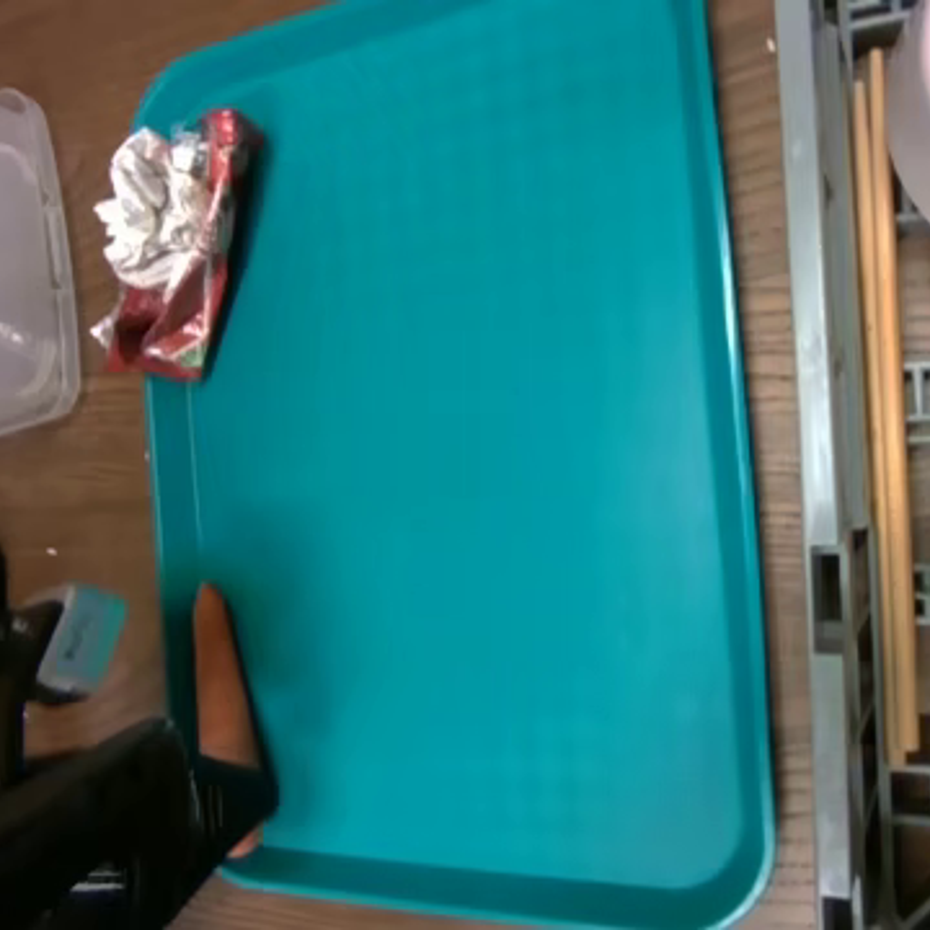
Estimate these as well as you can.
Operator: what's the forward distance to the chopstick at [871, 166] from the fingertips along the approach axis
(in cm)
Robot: 23.1
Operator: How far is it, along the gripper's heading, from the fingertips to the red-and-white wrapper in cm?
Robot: 34.0
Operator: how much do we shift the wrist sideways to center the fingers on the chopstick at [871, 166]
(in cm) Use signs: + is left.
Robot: -9.6
